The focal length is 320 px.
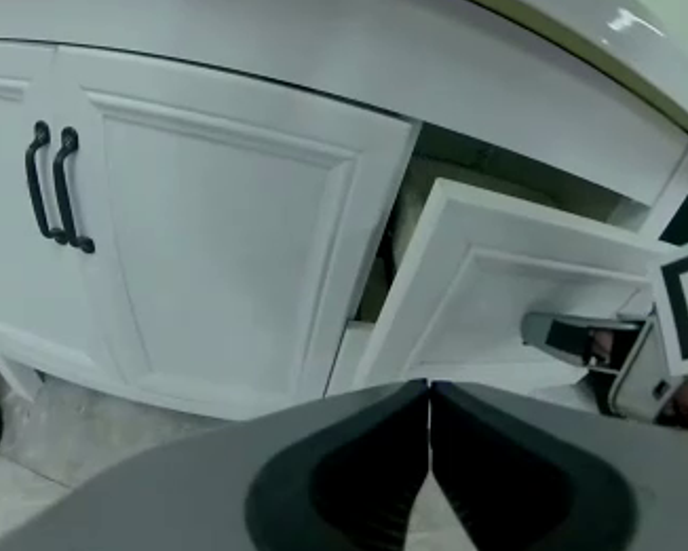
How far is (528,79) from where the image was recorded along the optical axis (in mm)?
181

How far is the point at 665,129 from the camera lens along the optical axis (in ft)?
0.609

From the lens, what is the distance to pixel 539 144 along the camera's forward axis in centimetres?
21.6

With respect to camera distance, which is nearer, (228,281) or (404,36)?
(404,36)

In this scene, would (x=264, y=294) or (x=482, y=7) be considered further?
(x=264, y=294)

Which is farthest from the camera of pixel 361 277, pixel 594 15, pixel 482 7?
pixel 361 277

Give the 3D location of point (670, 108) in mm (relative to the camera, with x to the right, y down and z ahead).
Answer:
(274, -139, 158)

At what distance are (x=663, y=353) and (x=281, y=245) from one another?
0.945 ft

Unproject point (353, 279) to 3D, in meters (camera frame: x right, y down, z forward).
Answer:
(0.009, 0.004, 0.316)

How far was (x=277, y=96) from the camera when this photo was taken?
208 mm

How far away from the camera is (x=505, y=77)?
18.3 cm

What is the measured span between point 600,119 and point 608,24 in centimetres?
9.5

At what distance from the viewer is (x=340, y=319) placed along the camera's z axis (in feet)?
1.160

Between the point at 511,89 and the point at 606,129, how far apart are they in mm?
106

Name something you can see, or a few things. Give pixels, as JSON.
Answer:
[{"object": "drawer", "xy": [488, 288]}]

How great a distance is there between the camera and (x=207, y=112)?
21.8 cm

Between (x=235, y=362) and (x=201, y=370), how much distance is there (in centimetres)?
5.8

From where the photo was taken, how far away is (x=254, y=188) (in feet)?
0.845
